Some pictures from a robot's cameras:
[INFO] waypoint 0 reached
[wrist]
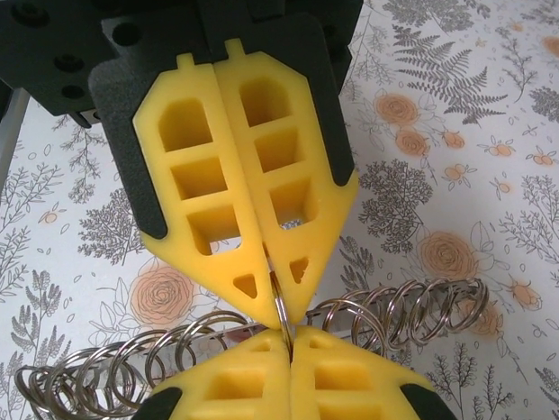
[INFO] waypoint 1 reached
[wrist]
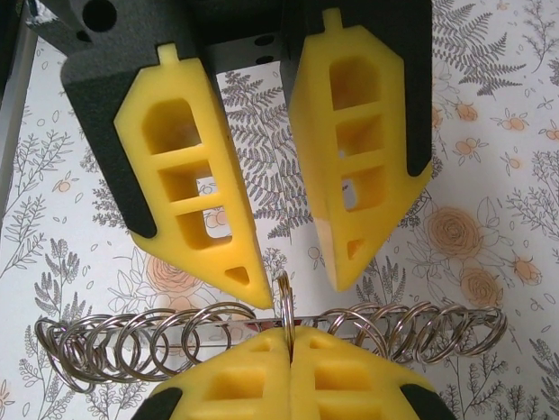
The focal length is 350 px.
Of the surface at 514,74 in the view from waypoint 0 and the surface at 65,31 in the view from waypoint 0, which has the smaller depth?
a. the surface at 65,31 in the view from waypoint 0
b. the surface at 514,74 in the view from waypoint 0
a.
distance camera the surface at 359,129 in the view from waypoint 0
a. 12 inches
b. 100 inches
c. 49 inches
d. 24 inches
a.
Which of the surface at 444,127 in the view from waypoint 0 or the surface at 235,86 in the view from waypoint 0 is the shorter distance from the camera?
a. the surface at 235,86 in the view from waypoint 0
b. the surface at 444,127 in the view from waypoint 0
a.
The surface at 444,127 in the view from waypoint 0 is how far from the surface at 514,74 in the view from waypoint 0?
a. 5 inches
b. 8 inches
a.
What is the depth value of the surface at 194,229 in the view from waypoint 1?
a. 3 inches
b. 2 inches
a.
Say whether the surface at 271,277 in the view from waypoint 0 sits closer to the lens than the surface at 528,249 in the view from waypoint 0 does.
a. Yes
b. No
a.
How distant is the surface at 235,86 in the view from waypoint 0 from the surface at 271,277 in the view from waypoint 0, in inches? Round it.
2 inches
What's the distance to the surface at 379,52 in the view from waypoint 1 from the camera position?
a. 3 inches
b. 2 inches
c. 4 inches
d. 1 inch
a.
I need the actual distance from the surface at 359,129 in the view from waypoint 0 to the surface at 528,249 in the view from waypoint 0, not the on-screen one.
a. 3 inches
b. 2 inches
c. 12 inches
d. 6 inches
d.
